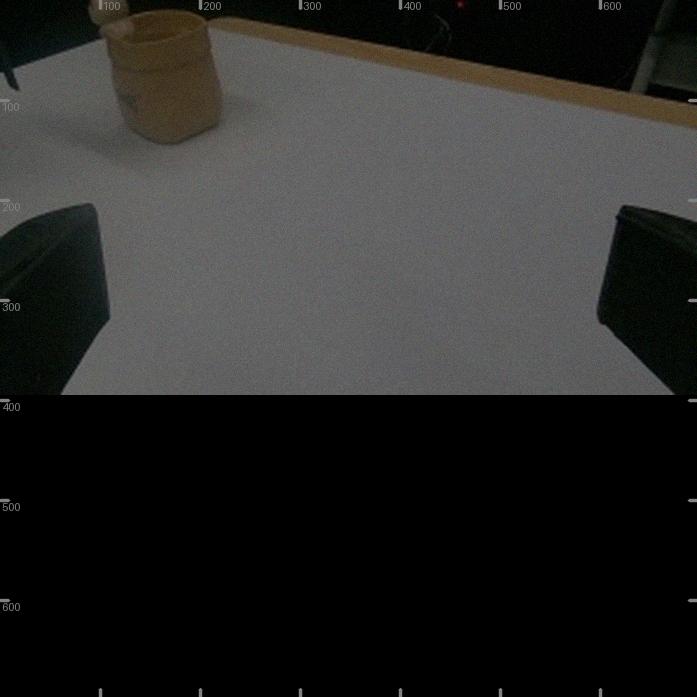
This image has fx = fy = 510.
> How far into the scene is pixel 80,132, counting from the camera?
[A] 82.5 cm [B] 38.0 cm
B
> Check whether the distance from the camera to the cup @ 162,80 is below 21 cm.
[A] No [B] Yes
A
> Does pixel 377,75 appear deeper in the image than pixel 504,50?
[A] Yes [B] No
B
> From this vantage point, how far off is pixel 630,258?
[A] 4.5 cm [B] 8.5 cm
B
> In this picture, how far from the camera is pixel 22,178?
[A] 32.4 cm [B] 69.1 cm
A
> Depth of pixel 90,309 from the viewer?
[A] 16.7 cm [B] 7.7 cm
B
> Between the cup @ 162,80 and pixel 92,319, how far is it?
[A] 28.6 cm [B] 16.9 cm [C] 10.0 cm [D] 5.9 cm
A
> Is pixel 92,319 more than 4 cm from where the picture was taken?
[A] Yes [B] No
A
